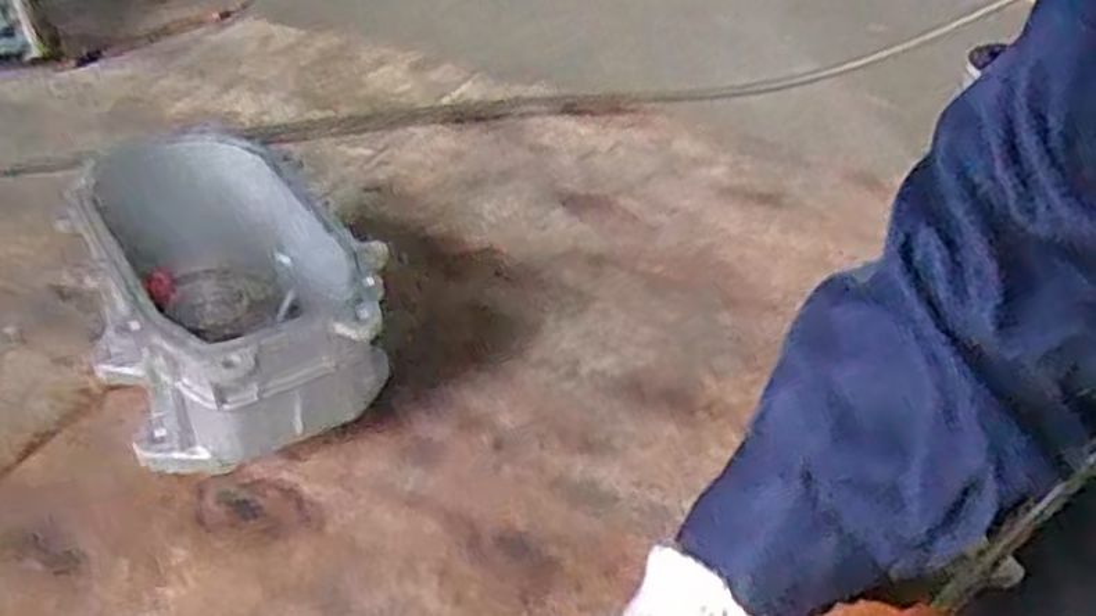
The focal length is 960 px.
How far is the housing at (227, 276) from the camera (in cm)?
65.7
